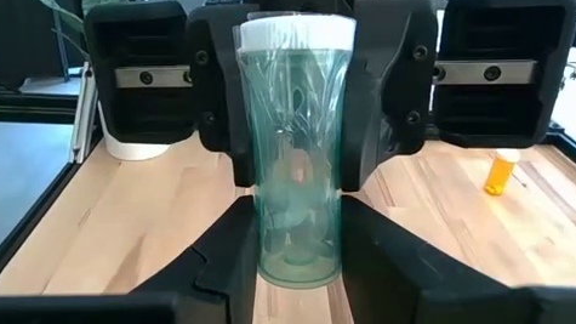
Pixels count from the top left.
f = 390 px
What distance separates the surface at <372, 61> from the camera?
around 130 millimetres

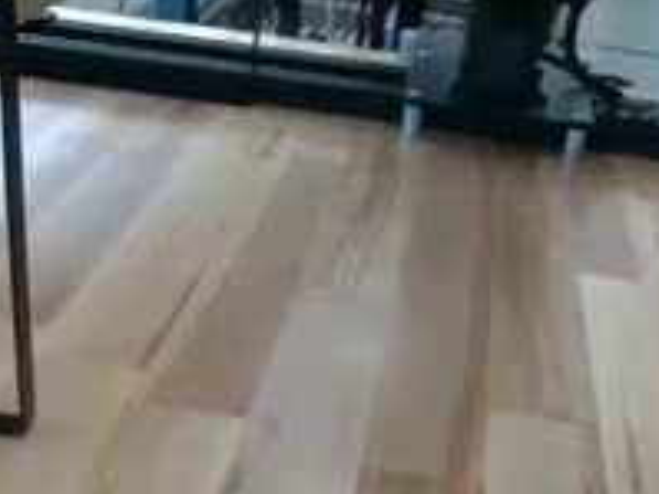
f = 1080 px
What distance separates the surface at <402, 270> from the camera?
around 538 millimetres

